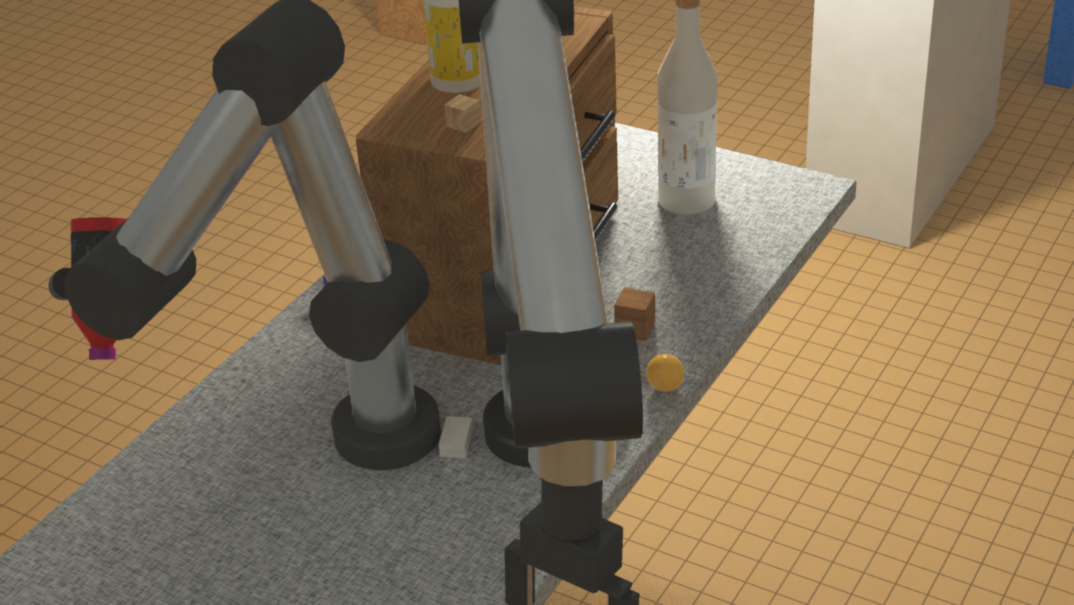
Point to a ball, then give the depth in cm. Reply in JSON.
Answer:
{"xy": [665, 372], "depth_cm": 187.7}

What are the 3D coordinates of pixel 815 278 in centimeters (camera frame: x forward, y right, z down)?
(312.0, 51.9, -4.5)

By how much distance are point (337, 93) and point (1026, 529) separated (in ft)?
6.26

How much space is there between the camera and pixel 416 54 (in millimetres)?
3931

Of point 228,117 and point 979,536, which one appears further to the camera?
point 979,536

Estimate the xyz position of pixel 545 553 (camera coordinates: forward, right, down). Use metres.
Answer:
(1.337, 0.006, 0.200)

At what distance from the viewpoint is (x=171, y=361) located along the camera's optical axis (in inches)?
118.34

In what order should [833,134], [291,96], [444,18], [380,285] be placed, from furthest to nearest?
1. [833,134]
2. [444,18]
3. [380,285]
4. [291,96]

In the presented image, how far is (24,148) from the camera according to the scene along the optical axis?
12.001 feet

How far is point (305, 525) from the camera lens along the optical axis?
175.3cm

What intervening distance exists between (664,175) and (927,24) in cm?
94.3

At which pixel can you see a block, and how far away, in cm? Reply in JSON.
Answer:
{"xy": [456, 437], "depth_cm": 183.0}

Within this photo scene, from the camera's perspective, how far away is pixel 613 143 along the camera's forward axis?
84.32 inches

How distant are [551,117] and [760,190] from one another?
3.128 feet

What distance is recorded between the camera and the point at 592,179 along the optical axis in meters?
2.09

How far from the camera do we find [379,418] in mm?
1803

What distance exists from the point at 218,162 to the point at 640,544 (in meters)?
1.18

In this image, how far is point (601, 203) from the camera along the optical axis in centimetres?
214.4

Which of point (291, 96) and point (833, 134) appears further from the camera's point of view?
point (833, 134)
